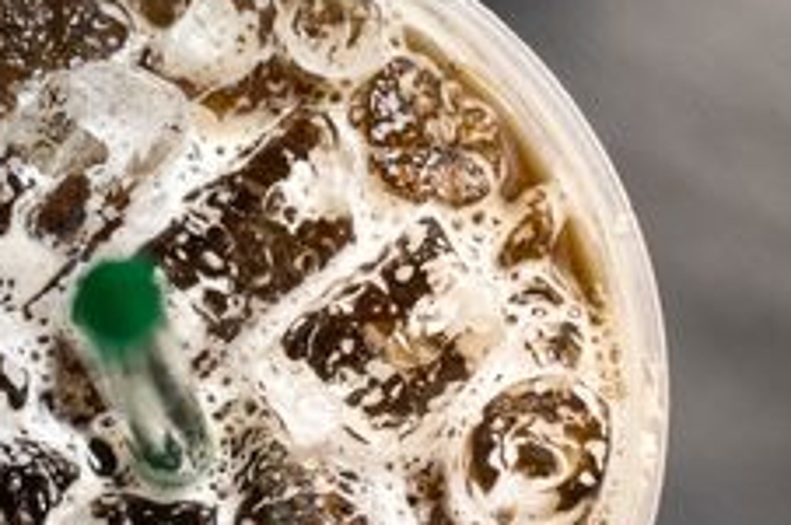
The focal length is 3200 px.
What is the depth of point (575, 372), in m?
0.311
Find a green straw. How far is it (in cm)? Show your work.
Location: (141, 369)
Endpoints: (103, 260), (183, 481)
Apparent size = sqrt((183 - 103)**2 + (481 - 260)**2) = 235 px
Real size ~ 2.0 cm
Depth = focal length * real size / apparent size = 3200 * 2.0 / 235 = 27.2 cm
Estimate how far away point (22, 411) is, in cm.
30.5
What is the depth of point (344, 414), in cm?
30.5
